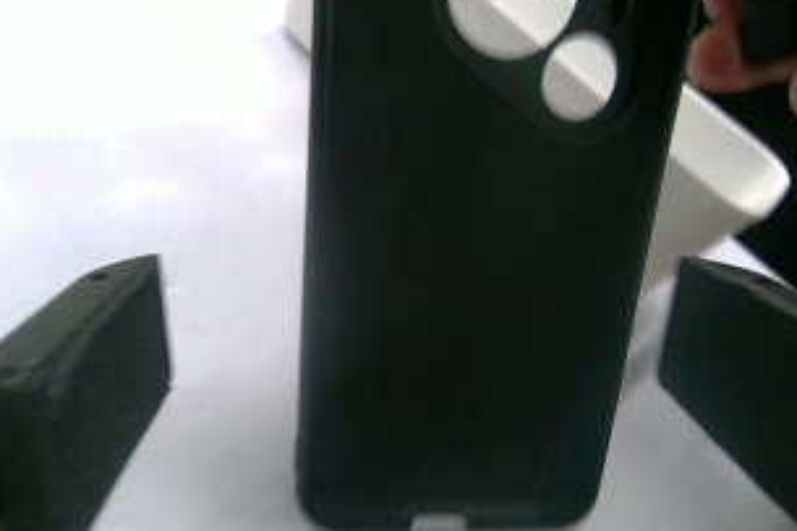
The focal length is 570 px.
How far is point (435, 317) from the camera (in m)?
0.130
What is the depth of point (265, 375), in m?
0.199
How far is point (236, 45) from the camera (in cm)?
32.5
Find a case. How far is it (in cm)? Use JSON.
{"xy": [455, 262], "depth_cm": 12.6}
